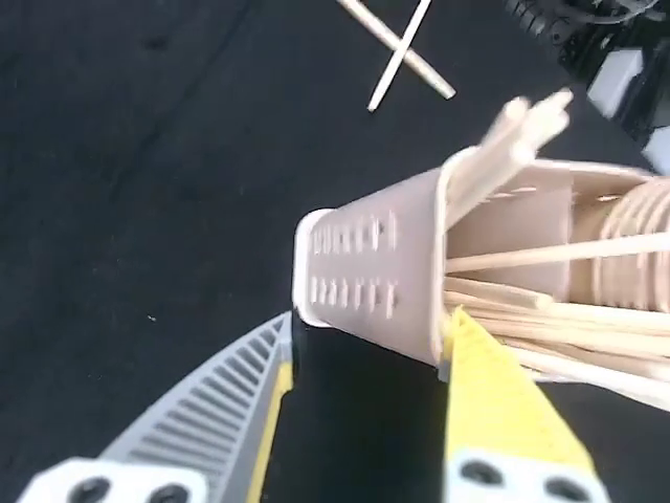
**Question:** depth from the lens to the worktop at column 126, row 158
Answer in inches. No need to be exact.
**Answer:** 11

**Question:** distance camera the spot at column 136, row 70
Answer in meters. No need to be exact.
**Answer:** 0.27

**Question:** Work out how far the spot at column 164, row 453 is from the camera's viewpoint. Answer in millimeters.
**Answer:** 80

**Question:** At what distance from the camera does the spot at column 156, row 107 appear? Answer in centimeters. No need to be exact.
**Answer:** 28

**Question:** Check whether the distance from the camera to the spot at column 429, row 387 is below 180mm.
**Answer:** no

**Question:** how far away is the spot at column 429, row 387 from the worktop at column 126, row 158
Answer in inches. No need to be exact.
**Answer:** 10

